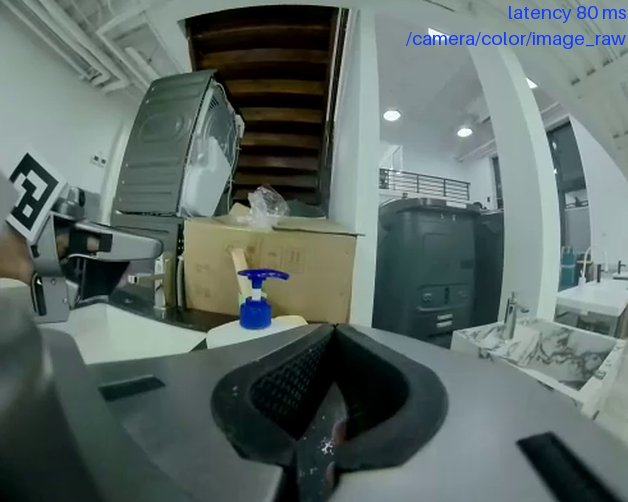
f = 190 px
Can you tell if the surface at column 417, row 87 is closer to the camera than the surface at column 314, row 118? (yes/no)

no

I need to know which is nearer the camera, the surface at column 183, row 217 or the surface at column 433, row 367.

surface at column 433, row 367

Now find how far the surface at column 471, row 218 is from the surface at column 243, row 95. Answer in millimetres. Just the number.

2130

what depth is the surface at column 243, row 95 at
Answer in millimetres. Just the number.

1468

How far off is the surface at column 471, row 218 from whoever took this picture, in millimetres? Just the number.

859

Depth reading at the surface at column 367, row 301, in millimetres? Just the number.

756

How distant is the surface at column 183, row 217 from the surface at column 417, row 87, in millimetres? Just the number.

3695

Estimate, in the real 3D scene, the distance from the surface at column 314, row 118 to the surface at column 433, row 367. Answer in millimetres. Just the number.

2085

